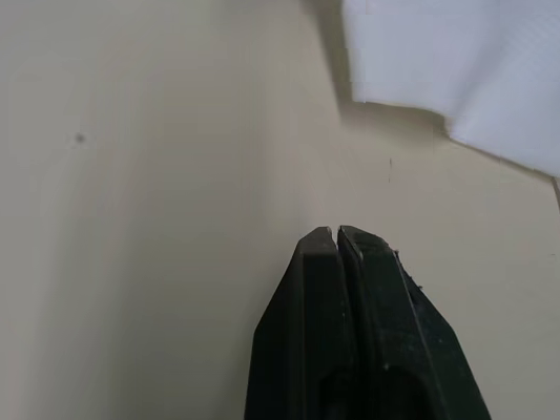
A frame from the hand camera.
Prompt: I need to know: is the spot at pixel (341, 340) nearer the camera than the spot at pixel (266, 185) is? Write 1 for yes and 0 for no.
Response: 1

Prompt: Depth estimate for the spot at pixel (375, 27), please.
Response: 144mm

Prompt: what is distance of the spot at pixel (340, 261) to the camera
Response: 74mm

Prompt: Compare the depth of the spot at pixel (309, 182) and the spot at pixel (395, 270); which is closer to the camera?
Response: the spot at pixel (395, 270)

